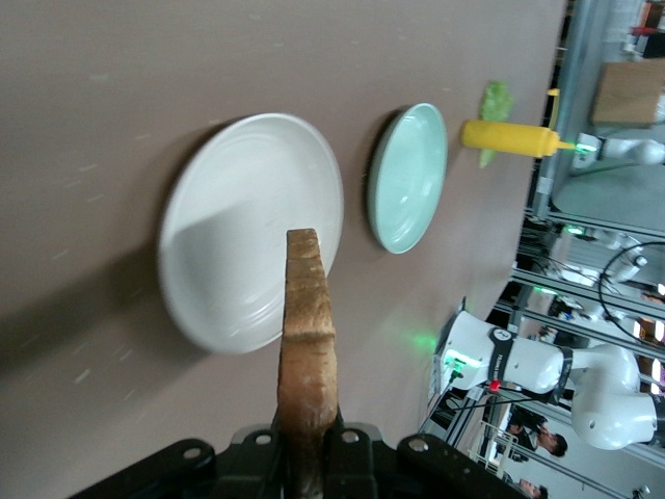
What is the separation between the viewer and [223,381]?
1.190 ft

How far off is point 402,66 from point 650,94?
2.615m

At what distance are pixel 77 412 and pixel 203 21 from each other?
0.873 ft

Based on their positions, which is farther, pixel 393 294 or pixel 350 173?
pixel 393 294

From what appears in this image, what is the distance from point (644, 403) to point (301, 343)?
89.8 cm

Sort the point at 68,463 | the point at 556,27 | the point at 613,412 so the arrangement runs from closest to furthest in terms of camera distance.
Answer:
1. the point at 68,463
2. the point at 613,412
3. the point at 556,27

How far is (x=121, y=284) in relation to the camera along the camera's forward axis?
25.9 cm

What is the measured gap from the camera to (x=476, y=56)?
0.664m

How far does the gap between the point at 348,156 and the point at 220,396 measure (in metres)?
0.272

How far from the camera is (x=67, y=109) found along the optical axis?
0.210m

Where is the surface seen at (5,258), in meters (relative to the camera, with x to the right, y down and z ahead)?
(-0.170, 0.002, 0.205)

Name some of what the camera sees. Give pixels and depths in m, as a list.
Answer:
- beige plate [234,207]: 0.305 m
- toast [309,344]: 0.121 m

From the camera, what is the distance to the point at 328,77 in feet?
1.222

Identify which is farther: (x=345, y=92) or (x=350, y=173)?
(x=350, y=173)

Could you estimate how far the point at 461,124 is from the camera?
685 millimetres

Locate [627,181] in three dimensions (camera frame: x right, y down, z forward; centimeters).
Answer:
(162.6, -40.8, 222.9)

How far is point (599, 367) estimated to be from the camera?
841mm

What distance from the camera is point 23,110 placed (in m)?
0.196
